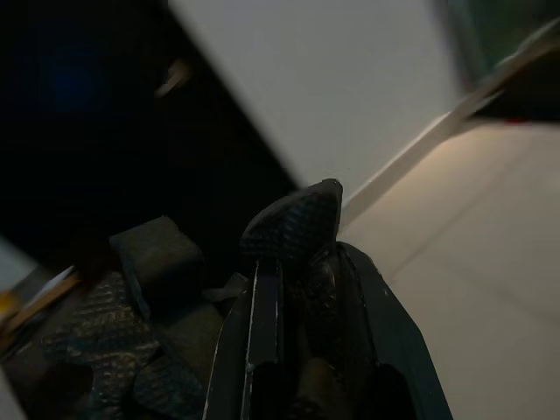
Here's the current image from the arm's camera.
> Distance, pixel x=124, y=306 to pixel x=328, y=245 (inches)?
3.0
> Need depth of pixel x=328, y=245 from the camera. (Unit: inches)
3.8
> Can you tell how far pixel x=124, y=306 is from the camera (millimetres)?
125
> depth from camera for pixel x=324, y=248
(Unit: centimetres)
9.7
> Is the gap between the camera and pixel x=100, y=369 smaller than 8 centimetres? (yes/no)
no
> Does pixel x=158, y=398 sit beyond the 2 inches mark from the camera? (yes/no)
yes
